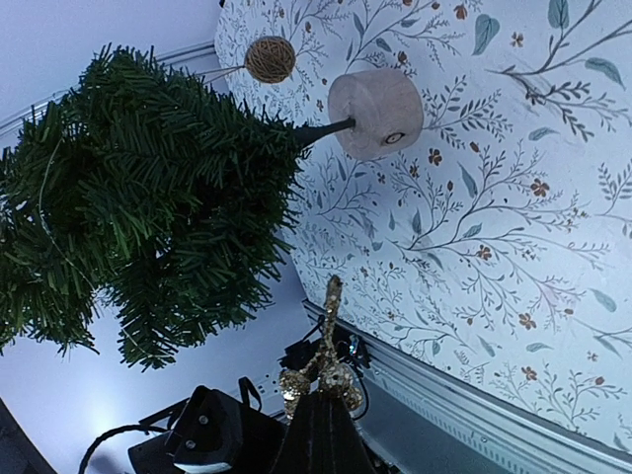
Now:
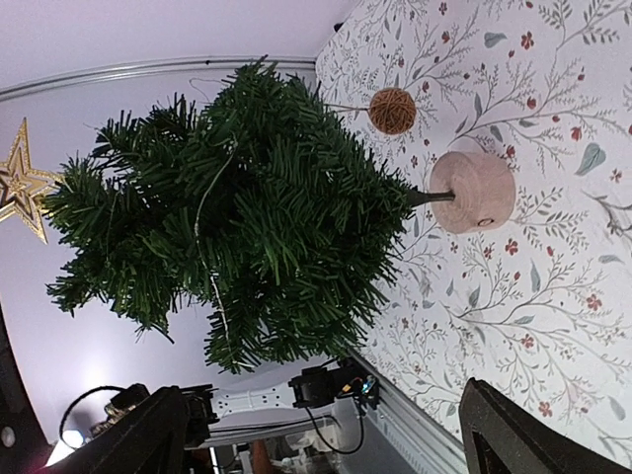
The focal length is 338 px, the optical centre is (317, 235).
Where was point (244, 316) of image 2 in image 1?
[149, 306]
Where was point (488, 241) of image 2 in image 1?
[410, 159]
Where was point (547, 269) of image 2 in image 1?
[478, 167]
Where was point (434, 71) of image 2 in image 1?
[311, 9]
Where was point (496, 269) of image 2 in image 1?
[427, 185]
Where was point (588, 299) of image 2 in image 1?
[532, 186]
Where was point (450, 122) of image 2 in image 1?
[339, 52]
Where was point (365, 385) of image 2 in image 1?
[351, 346]
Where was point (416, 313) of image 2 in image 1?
[370, 258]
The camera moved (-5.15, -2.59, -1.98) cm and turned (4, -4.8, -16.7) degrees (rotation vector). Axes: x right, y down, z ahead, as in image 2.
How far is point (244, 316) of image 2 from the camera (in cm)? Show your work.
In image 1: (149, 306)
Lens distortion: too large to triangulate
Depth: about 21.5 cm
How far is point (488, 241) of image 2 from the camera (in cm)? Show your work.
In image 1: (410, 159)
Lens distortion: too large to triangulate
Depth: about 32.8 cm
